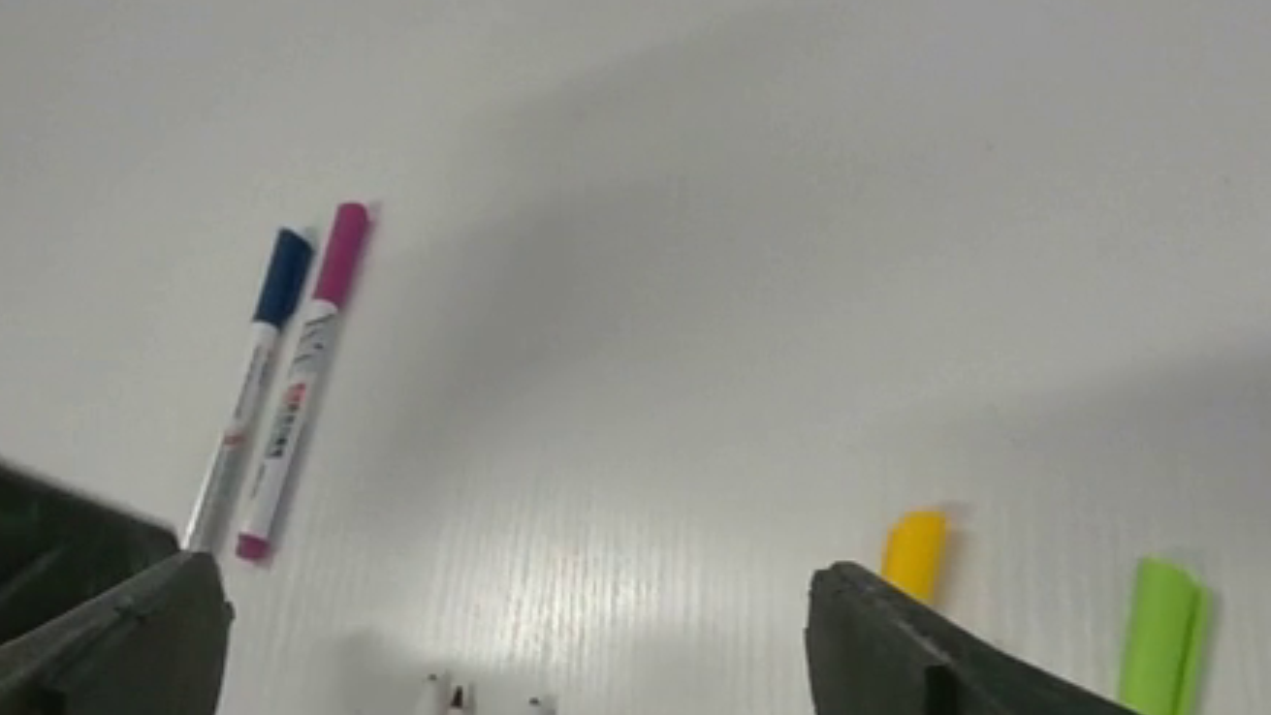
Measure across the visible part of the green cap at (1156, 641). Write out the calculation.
True size ≈ 1.6 cm
Edge pixels: (1126, 637), (1201, 649)
Size in the image = √((1201 - 1126)² + (649 - 637)²) = 76 px
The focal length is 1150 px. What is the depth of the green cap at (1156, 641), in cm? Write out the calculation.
Distance from the camera = focal length · true size / size in the image = 1150 · 1.6 / 76 = 24.2 cm
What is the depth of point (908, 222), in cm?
32.5
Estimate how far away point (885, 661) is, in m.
0.119
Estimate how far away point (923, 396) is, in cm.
30.3
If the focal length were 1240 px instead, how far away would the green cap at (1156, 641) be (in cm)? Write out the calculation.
Distance from the camera = focal length · true size / size in the image = 1240 · 1.6 / 76 = 26.1 cm
